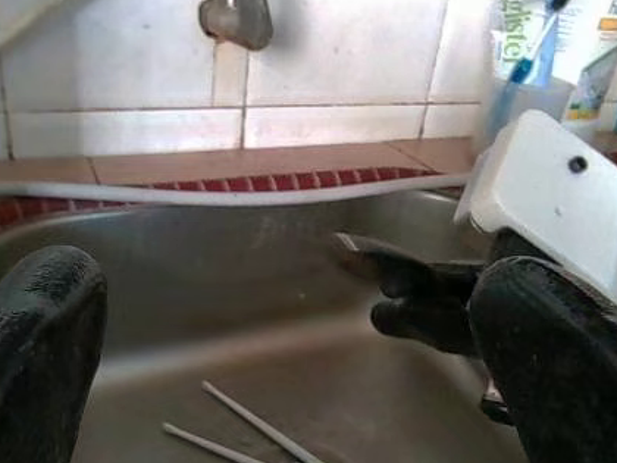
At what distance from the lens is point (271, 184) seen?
1.540 feet

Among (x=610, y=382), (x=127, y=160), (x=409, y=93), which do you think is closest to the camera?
(x=610, y=382)

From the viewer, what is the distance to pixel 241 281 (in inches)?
18.86

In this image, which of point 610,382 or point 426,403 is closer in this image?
point 610,382

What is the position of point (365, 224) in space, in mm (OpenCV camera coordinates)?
(46, -6, 501)

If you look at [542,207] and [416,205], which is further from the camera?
[416,205]

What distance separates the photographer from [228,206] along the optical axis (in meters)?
0.441

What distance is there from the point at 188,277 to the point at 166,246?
34mm

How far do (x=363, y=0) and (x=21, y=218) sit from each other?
340 mm

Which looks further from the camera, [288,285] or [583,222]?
[288,285]

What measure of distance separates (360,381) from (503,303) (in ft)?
1.386

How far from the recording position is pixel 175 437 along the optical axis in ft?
1.379

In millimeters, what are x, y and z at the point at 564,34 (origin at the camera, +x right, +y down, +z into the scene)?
(233, -180, 567)

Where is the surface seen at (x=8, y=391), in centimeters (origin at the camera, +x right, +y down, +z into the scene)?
(-3.3, 1.7, 6.1)

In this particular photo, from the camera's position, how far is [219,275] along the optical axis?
1.531ft

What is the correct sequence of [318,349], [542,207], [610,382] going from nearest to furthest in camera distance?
1. [610,382]
2. [542,207]
3. [318,349]

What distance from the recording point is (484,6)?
1.924ft

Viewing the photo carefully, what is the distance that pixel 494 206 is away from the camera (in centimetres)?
19.0

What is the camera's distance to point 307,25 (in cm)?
51.0

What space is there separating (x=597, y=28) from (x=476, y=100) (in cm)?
12.3

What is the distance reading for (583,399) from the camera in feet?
0.253

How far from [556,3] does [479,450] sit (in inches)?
13.44

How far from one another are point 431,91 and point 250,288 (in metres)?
0.276
